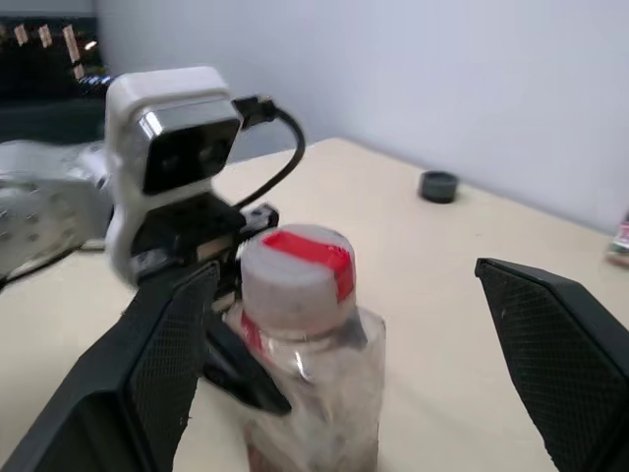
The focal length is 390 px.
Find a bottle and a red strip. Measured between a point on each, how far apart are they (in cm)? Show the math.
Bottle: at (298, 319), depth ≈ 12.6 cm
Red strip: at (330, 256), depth ≈ 13.0 cm
Difference across the image ≈ 2.3 cm
Depth difference = 13.0 − 12.6 = 0.4 cm
Straight-line distance = √(difference across the image² + depth difference²) = √(2.3² + 0.4²) = 2.3 cm
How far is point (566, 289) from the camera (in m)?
0.07
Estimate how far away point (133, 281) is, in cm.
18.6
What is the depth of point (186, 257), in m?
0.17
